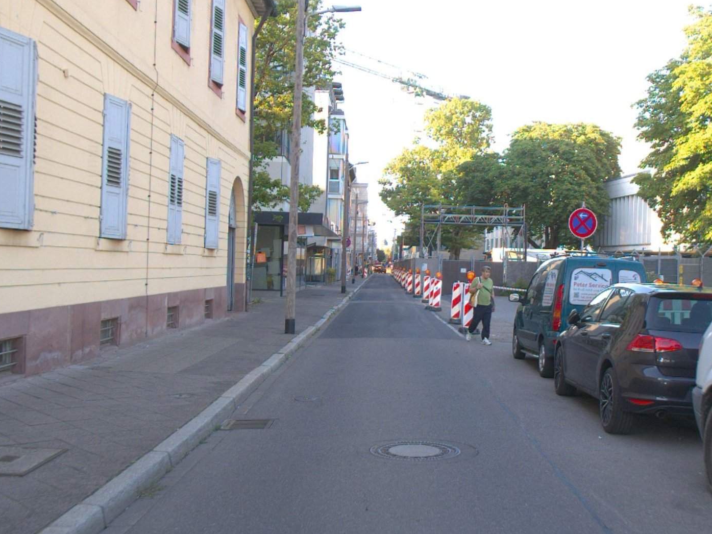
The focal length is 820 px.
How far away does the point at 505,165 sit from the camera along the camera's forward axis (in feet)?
238

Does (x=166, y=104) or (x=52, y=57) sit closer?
(x=52, y=57)

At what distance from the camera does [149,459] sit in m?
6.22

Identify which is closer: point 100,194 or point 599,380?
point 599,380

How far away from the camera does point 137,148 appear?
13959mm

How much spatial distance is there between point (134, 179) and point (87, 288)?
8.59 ft

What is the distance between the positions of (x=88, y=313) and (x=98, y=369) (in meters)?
1.02

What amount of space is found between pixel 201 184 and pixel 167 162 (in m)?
2.96

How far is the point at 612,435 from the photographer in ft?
25.2

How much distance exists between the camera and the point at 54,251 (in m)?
10.7

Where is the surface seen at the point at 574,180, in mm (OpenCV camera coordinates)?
(18435, -6959, 68581)

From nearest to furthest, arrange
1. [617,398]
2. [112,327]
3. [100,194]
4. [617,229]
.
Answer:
[617,398] → [100,194] → [112,327] → [617,229]

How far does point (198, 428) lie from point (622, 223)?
67.9 m

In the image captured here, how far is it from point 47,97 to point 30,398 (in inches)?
148

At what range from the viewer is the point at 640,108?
43661mm

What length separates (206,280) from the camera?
19639 millimetres

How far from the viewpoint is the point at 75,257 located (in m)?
11.4

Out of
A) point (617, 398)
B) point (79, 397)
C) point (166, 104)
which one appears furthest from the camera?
point (166, 104)

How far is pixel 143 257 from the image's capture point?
1447 centimetres

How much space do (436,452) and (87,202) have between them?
6.97 m

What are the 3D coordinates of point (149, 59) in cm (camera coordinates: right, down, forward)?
(-357, -342, 1445)

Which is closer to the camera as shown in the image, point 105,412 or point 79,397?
point 105,412

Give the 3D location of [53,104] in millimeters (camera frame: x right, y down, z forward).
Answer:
(-3746, -1925, 10466)
